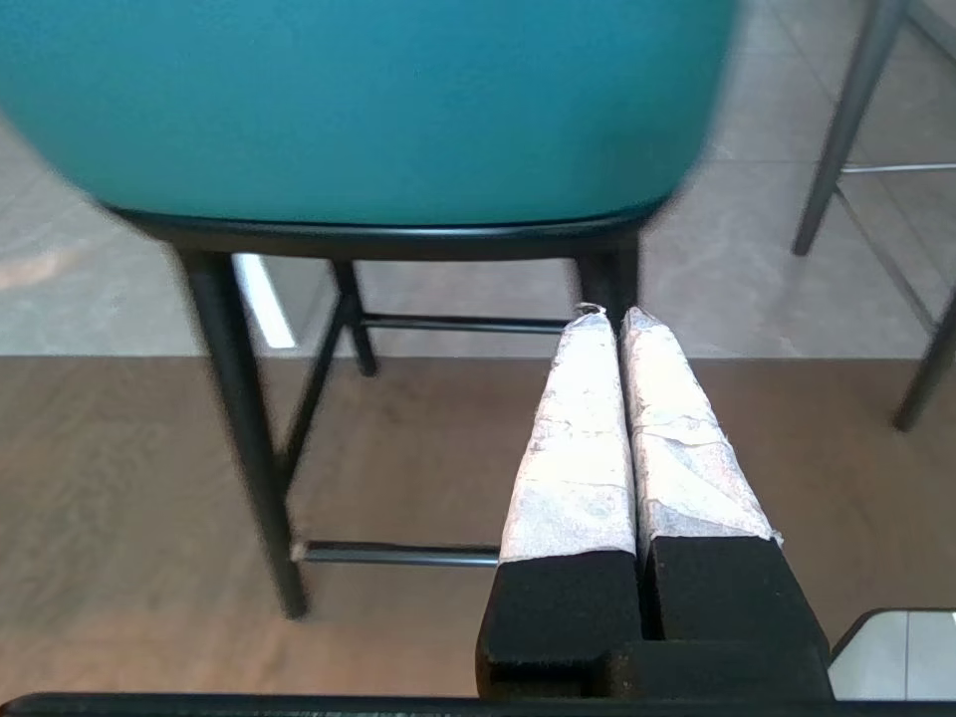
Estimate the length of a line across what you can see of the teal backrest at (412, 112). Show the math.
Real span ≈ 33.2 cm
Opposite edges: (3, 112), (711, 112)
Apparent span = 711 - 3 = 708 px
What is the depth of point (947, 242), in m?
1.25
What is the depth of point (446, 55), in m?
0.25
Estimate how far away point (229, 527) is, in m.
0.84
